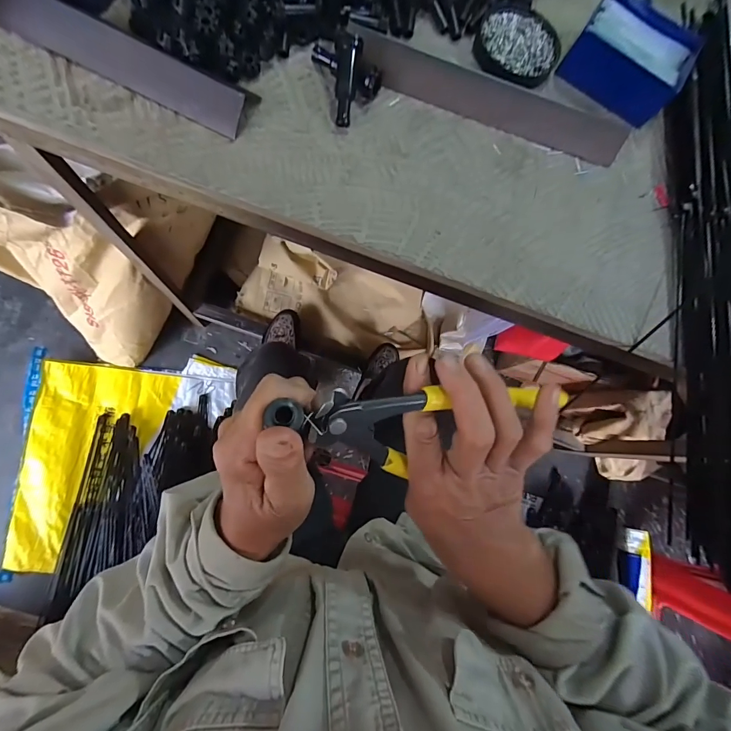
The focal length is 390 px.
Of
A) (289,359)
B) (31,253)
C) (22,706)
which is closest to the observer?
(22,706)

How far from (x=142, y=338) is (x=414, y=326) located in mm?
716

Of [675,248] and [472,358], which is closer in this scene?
[472,358]

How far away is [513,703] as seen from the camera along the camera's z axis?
229 millimetres

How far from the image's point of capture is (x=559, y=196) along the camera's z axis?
385 millimetres

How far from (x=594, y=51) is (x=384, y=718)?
556 millimetres

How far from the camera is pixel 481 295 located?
361 millimetres

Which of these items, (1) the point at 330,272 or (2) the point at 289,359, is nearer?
(2) the point at 289,359

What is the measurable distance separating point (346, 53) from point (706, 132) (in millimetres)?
369

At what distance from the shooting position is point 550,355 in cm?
84.3

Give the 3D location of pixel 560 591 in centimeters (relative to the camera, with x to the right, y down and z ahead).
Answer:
(12.4, 14.3, 25.3)

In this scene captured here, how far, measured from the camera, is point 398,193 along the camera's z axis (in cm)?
35.5

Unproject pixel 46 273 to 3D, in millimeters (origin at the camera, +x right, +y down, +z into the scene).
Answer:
(-614, -177, 740)

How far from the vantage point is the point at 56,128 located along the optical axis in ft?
1.03

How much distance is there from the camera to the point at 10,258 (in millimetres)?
710

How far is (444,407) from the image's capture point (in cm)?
21.2

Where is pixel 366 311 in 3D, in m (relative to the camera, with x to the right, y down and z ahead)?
(0.003, -0.148, 1.069)

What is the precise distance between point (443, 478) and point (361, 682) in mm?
116

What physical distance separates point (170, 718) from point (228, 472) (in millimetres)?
133

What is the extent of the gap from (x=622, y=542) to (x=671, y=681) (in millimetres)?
943

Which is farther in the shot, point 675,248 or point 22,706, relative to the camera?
point 675,248

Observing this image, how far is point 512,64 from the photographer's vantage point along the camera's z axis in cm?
39.8

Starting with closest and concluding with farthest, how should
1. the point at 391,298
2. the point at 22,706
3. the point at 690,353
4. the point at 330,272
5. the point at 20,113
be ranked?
the point at 22,706
the point at 20,113
the point at 690,353
the point at 330,272
the point at 391,298
